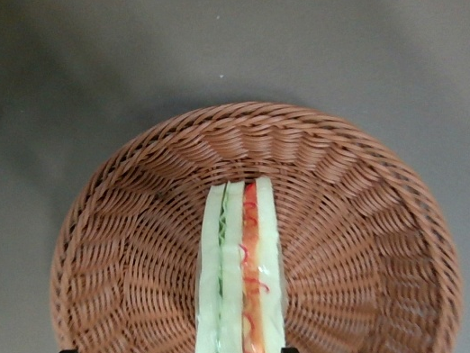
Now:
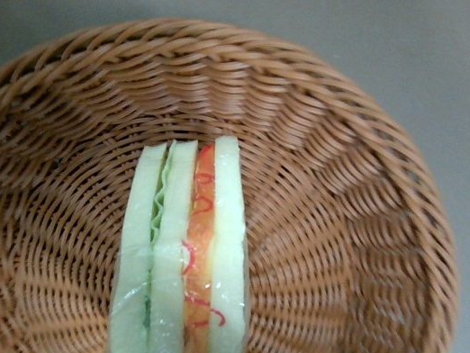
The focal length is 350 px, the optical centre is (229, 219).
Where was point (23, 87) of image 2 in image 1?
[151, 150]
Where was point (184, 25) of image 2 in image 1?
[259, 106]
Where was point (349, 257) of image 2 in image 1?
[377, 264]
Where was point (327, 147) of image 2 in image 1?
[358, 183]
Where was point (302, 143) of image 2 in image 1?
[339, 179]
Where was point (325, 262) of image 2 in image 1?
[358, 268]
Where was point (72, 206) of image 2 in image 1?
[168, 227]
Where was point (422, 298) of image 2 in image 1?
[434, 296]
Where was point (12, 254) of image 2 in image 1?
[122, 262]
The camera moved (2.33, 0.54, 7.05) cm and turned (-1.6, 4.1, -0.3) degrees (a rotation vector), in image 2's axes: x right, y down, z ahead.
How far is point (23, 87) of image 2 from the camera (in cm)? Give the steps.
Same point in image 1: (151, 150)
Lens distortion: small
Without the rotation = (151, 150) rotated by (1.6, -4.1, 0.3) degrees = (124, 138)
Disparity in x = 124 - 23 = 101 px
Pixels from centre = 124 - 229 = -105 px
Depth = (focal length * move right - pixels from centre * move ahead) / disparity = (350 * 2.33 - (-105) * 7.05) / 101 = (815.5 - (-740.25)) / 101 = 1555.75 / 101 = 15.4 cm
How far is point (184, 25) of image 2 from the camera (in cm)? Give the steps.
Same point in image 1: (259, 106)
Lens distortion: small
Without the rotation = (259, 106) rotated by (1.6, -4.1, 0.3) degrees = (235, 96)
Disparity in y = 96 - 25 = 71 px
Pixels from centre = 96 - 219 = -123 px
Depth = (focal length * move down - pixels from centre * move ahead) / disparity = (350 * 0.54 - (-123) * 7.05) / 71 = (189 - (-867.15)) / 71 = 1056.15 / 71 = 14.9 cm
